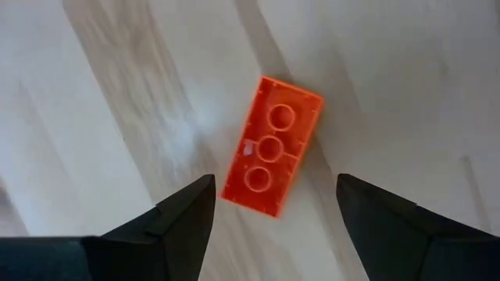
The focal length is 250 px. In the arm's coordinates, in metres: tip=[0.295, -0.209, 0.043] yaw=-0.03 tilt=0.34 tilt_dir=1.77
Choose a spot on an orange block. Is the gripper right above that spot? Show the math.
Orange block: at (272, 144)
Going straight down, the gripper lands at: (275, 181)
Offset right in the picture ≈ -0.002 m
Offset up in the picture ≈ 0.018 m
Picture right, in the arm's axes = (cos(yaw), sin(yaw)) = (cos(-0.03), sin(-0.03)) = (1.000, -0.030)
Picture up, in the arm's axes = (-sin(yaw), cos(yaw)) = (0.030, 1.000)
Move = offset right × picture right + offset up × picture up = -0.002 × (1.000, -0.030) + 0.018 × (0.030, 1.000) = (-0.001, 0.018) m
Goal = tip + move = (0.295, -0.209) + (-0.001, 0.018) = (0.294, -0.191) m
Distance to move = √((-0.001)² + 0.018²) = 0.018 m
Lined up (within 0.02 m)? 0.018 < 0.02, so yes
